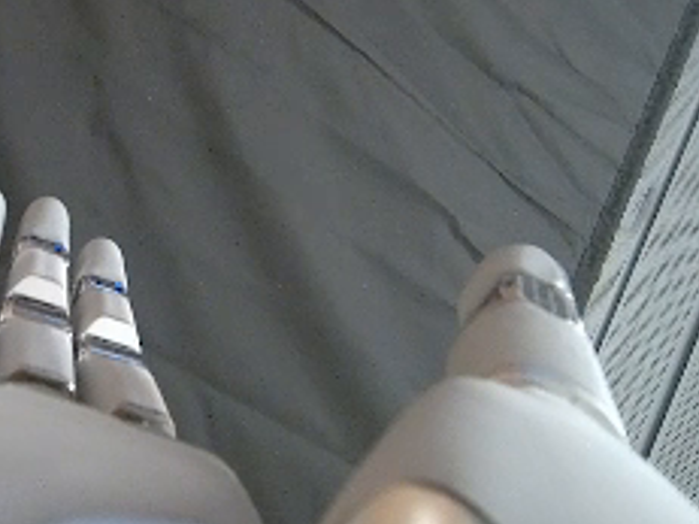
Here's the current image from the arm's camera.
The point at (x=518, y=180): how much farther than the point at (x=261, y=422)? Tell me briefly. 18.5 cm.
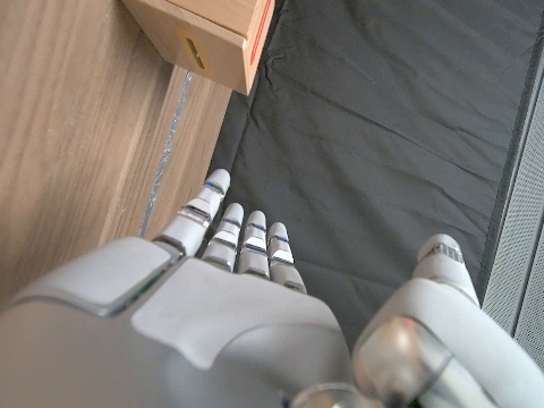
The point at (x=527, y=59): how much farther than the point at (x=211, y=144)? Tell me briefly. 22.2 cm.
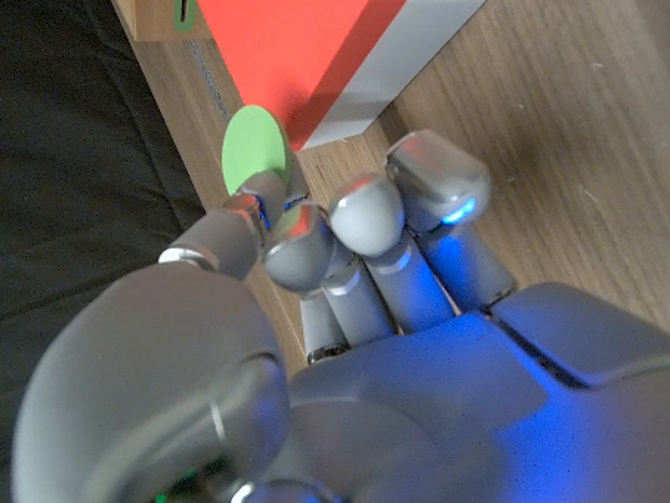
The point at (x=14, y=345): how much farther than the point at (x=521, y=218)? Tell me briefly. 33.6 cm.
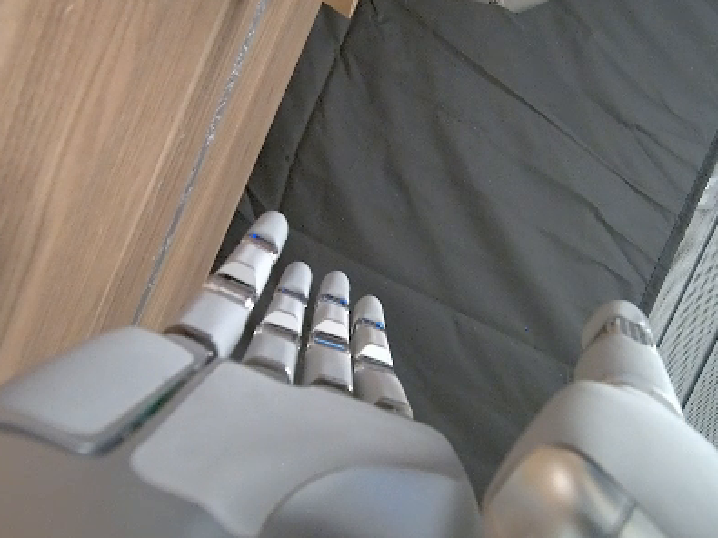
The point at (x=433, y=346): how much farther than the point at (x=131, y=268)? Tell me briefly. 42.7 cm.
